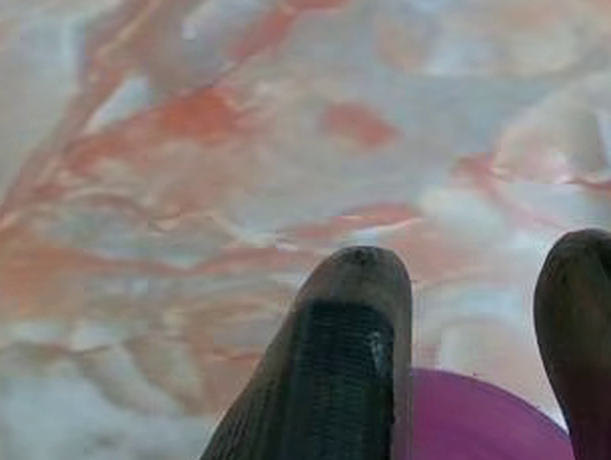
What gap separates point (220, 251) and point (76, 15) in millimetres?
122

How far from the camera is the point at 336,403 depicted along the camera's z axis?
6.5 centimetres

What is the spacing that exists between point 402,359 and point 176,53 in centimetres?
24.4

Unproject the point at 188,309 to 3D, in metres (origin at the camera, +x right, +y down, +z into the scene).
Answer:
(-0.033, 0.023, 0.244)

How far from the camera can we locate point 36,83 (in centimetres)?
29.7

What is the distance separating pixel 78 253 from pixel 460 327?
116mm

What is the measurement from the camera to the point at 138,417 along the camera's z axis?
8.88 inches

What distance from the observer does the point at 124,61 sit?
302 millimetres

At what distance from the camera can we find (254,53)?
0.303m

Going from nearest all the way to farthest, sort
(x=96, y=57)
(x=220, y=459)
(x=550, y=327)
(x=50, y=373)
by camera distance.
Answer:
(x=220, y=459)
(x=550, y=327)
(x=50, y=373)
(x=96, y=57)

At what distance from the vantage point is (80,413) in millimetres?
227

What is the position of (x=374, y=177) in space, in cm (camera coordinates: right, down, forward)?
(2.3, -1.7, 26.9)

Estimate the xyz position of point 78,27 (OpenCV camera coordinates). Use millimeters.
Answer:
(-83, -75, 313)

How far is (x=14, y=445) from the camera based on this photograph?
0.223 metres

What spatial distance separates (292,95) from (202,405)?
11.7 cm

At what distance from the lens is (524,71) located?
0.295m

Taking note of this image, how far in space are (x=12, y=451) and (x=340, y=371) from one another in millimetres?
178

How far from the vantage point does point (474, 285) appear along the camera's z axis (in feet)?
0.801

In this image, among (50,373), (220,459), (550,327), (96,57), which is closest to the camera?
(220,459)

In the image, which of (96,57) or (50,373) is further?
(96,57)

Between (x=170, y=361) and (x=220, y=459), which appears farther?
(x=170, y=361)

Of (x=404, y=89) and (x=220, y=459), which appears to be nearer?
(x=220, y=459)

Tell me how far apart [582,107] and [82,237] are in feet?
0.574
